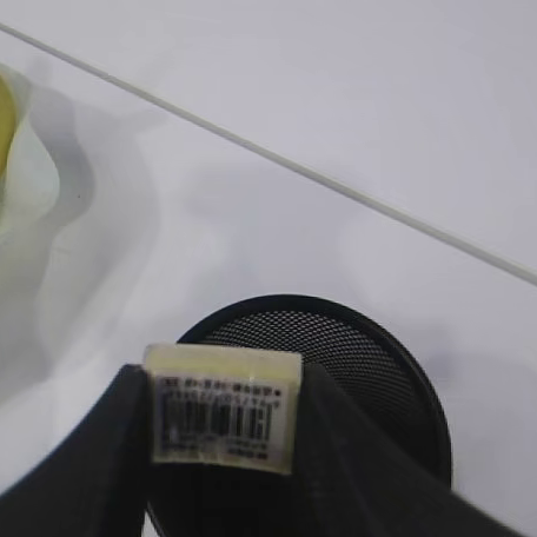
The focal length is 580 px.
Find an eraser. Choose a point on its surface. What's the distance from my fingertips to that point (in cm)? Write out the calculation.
Where the fingertips would meet: at (218, 381), depth ≈ 12.1 cm
Eraser: at (224, 406), depth ≈ 11.1 cm
Forward = object depth - fingertip depth = 11.1 - 12.1 = -1.0 cm
Right of the fingertips ≈ 0.1 cm
Down from the fingertips ≈ 0.3 cm
Distance = √(forward² + right² + down²) = √((-1.0)² + 0.1² + 0.3²) = 1.0 cm
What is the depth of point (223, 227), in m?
0.31
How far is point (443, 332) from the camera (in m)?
0.27
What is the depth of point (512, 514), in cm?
23.3
